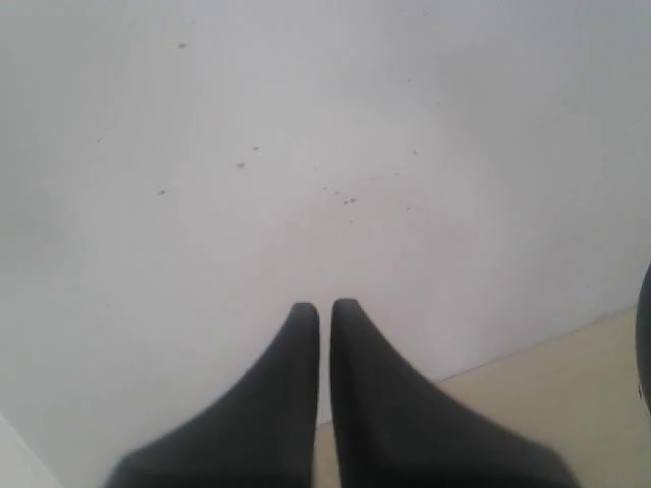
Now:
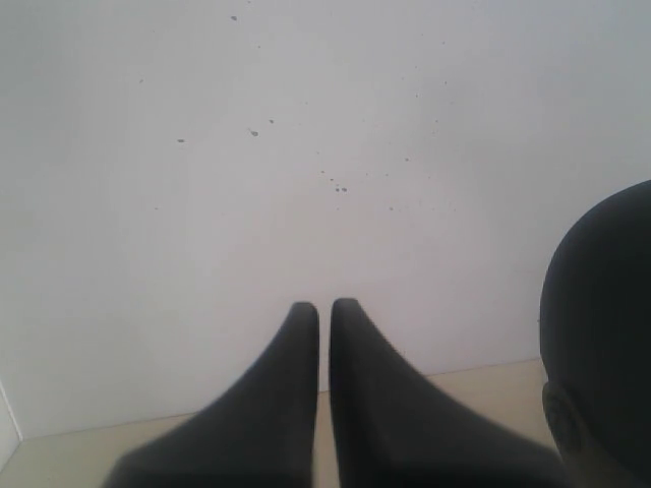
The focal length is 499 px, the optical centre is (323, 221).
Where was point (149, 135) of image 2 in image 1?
[124, 193]
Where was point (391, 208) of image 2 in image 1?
[406, 209]
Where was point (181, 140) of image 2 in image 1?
[162, 192]
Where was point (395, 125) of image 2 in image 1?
[393, 119]
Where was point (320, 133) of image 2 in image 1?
[313, 147]
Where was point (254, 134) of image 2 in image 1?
[240, 166]
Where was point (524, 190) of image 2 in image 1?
[547, 156]
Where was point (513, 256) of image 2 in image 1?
[546, 228]
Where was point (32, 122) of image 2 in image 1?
out of view
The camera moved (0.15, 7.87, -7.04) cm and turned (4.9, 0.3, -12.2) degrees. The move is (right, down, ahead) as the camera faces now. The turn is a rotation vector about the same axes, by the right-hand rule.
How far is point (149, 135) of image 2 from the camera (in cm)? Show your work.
Same point in image 1: (124, 193)
Lens distortion: small
Without the rotation = (124, 193) rotated by (-4.9, -0.3, 12.2) degrees = (128, 194)
Parallax in y = 194 − 135 = 59 px
Pixels from centre = 194 − 221 = -27 px
Depth = (focal length × move down − pixels from centre × move ahead) ÷ parallax = (499 × 7.87 − (-27) × (-7.04)) ÷ 59 = (3927.13 − 190.08) ÷ 59 = 3737.05 ÷ 59 = 63.3 cm
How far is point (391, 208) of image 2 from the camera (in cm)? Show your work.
Same point in image 1: (406, 209)
Lens distortion: small
Without the rotation = (406, 209) rotated by (-4.9, -0.3, 12.2) degrees = (400, 269)
Parallax in y = 269 − 208 = 61 px
Pixels from centre = 269 − 221 = 48 px
Depth = (focal length × move down − pixels from centre × move ahead) ÷ parallax = (499 × 7.87 − 48 × (-7.04)) ÷ 61 = (3927.13 − (-337.92)) ÷ 61 = 4265.05 ÷ 61 = 69.9 cm
